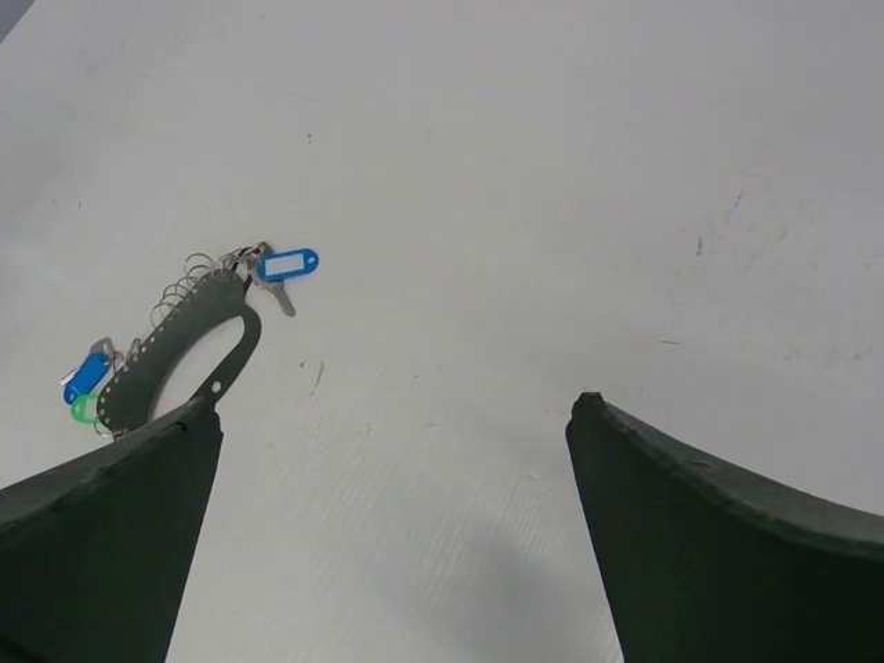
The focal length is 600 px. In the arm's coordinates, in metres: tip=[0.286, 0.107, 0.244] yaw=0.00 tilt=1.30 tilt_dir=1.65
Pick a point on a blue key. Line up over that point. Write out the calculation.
Blue key: pixel (286, 265)
Spot straight below the gripper: (510, 513)
Offset right in the picture ~ -0.158 m
Offset up in the picture ~ 0.191 m
Picture right, in the arm's axes = (cos(yaw), sin(yaw)) = (cos(0.00), sin(0.00)) = (1.000, 0.000)
Picture up, in the arm's axes = (-sin(yaw), cos(yaw)) = (0.000, 1.000)
Move = offset right * picture right + offset up * picture up = -0.158 * (1.000, 0.000) + 0.191 * (0.000, 1.000) = (-0.158, 0.191) m
Target = tip + move = (0.286, 0.107) + (-0.158, 0.191) = (0.128, 0.298) m
Distance to move = sqrt((-0.158)**2 + 0.191**2) = 0.248 m
Lined up already (within 0.02 m)? 0.248 >= 0.02, so no
